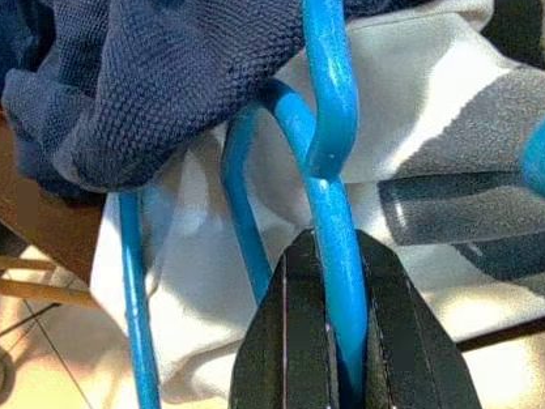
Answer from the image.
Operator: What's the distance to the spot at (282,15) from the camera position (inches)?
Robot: Looks like 3.7 inches.
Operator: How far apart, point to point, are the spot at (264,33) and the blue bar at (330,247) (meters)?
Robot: Straight line: 0.042 meters.
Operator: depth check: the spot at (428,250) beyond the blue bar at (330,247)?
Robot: Yep
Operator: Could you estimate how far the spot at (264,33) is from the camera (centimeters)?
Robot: I'd say 9.4 centimeters.
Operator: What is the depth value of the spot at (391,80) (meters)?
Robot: It's about 0.128 meters away.
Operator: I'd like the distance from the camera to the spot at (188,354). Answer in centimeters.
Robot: 14.7 centimeters, roughly.
